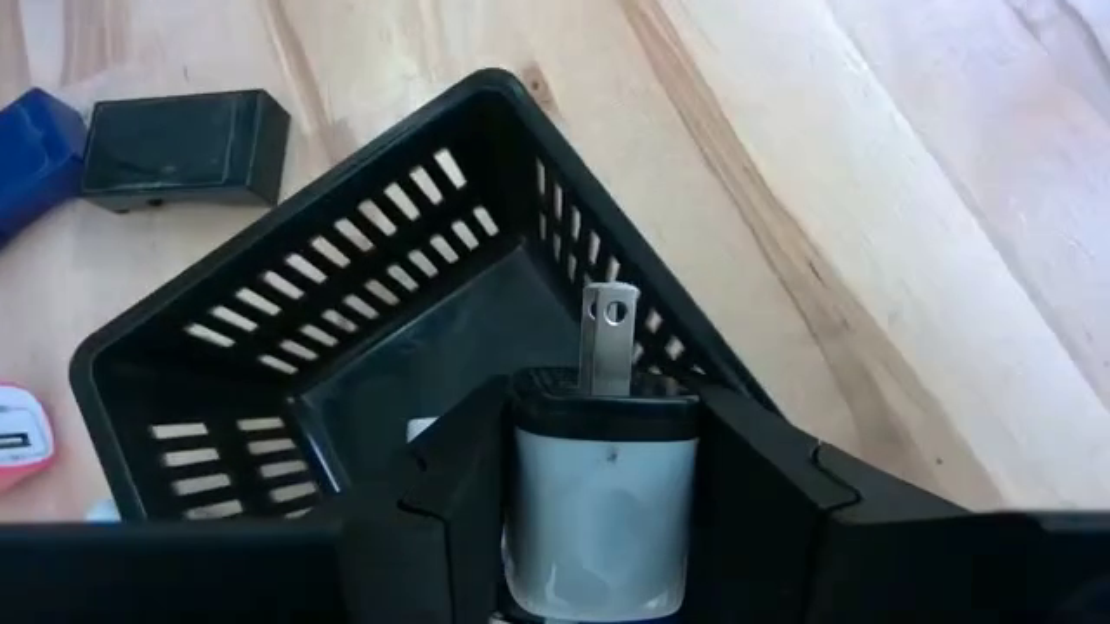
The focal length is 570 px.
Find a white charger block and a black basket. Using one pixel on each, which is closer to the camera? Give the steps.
White charger block: pixel (599, 520), depth ~ 8.1 cm
Black basket: pixel (391, 293), depth ~ 15.5 cm
Depths: 8.1 < 15.5
Closer: white charger block
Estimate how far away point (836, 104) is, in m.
0.164
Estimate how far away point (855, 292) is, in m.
0.151
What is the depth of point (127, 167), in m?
0.177
